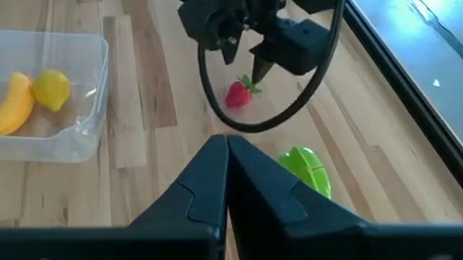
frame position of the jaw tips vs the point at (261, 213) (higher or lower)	higher
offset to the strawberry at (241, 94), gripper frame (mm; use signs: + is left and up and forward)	(-53, -123, 354)
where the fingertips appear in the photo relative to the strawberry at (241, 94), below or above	below
